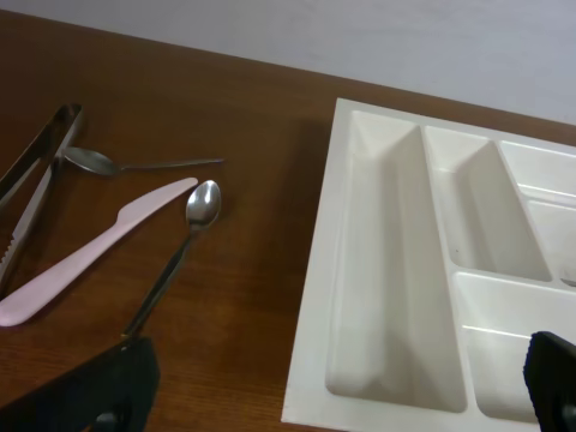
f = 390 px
Measured at the fingertips, my distance to the pink knife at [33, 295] is 0.235 m.
The forward offset of the thin metal handle at [160, 287] from the gripper's fingertips along the gripper's pointing direction is 0.144 m.
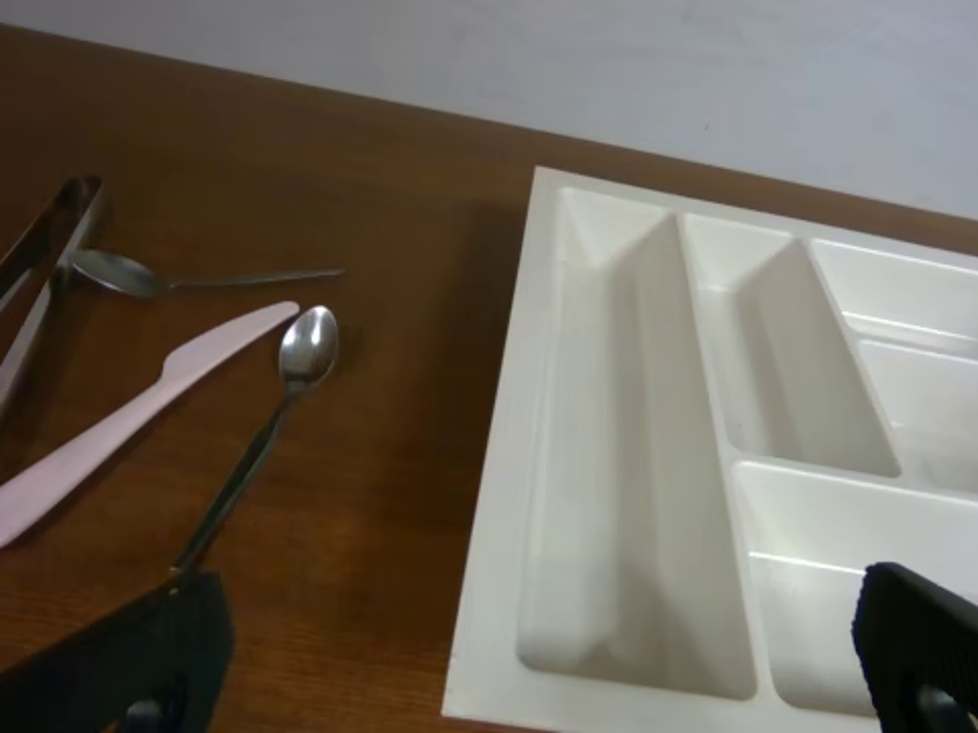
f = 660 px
Measured at the fingertips, my distance to the pink knife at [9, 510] is 0.235 m.
The forward offset of the spoon at [308, 349] from the gripper's fingertips along the gripper's pointing direction is 0.209 m.
